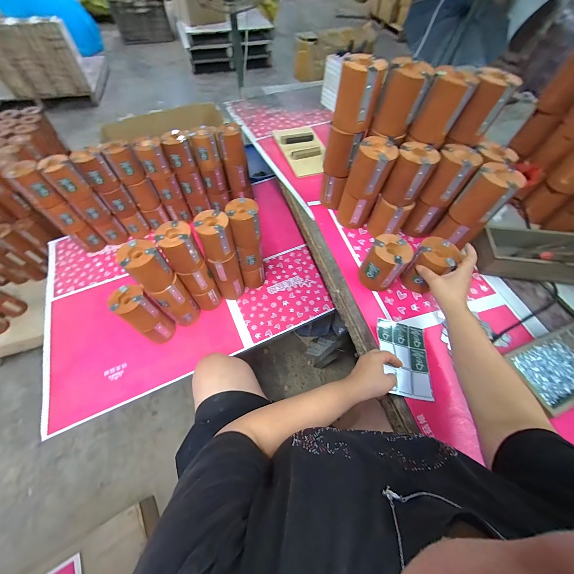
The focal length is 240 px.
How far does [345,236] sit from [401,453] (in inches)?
18.70

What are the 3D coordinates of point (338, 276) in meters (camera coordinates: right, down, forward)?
(0.118, -0.025, 0.562)

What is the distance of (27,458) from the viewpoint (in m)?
0.944

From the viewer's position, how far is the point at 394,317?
0.511m

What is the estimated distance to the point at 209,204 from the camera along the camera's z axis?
0.936 m

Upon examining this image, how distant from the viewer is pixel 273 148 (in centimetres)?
79.9

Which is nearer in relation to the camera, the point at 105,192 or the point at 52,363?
the point at 52,363

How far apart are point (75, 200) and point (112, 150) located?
0.191 m

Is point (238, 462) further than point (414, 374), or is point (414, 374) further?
point (414, 374)

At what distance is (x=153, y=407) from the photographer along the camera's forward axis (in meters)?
1.014

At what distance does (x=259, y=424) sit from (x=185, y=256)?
1.360 feet

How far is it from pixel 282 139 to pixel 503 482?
2.982ft

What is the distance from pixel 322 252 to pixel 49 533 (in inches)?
50.78

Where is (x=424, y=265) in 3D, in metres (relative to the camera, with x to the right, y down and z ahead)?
(0.275, -0.042, 0.487)

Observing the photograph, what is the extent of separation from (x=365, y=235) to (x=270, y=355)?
2.407 feet

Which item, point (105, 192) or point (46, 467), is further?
point (46, 467)

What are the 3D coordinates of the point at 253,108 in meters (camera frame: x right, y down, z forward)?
(-0.129, -0.684, 0.935)

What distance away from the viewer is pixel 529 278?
60.0 centimetres

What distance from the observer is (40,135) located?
3.445 feet

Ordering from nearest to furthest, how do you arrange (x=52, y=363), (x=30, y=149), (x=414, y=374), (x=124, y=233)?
(x=414, y=374) → (x=52, y=363) → (x=124, y=233) → (x=30, y=149)

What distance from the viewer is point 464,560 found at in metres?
0.132

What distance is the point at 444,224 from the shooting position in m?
0.565

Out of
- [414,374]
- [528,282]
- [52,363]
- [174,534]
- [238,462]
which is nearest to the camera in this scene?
[174,534]
